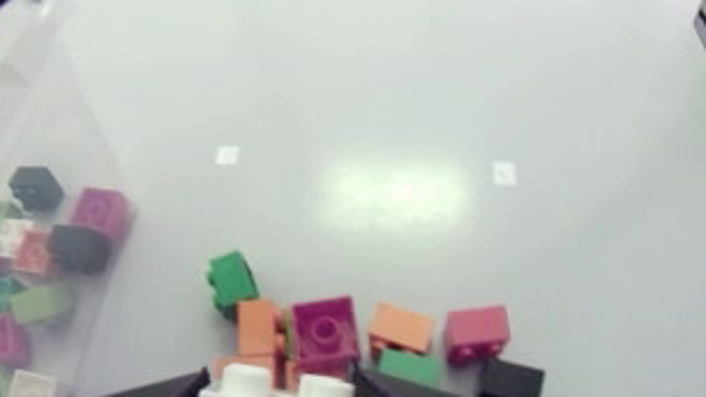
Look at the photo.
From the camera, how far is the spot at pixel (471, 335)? around 26 cm
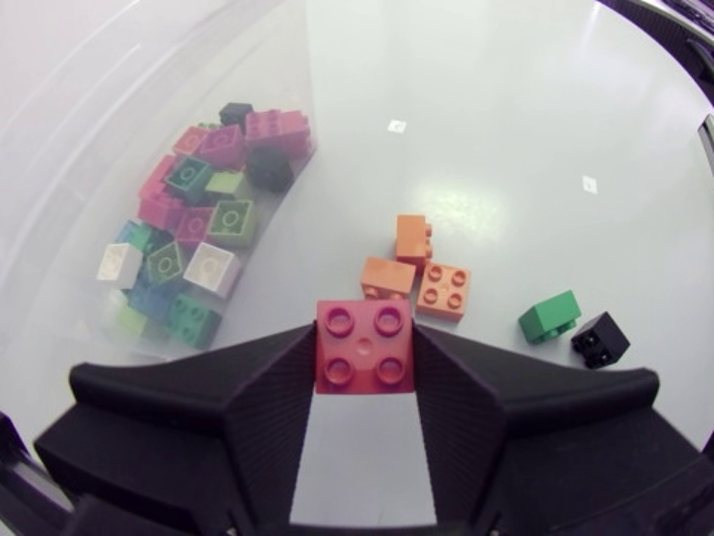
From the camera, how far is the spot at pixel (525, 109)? around 30 cm
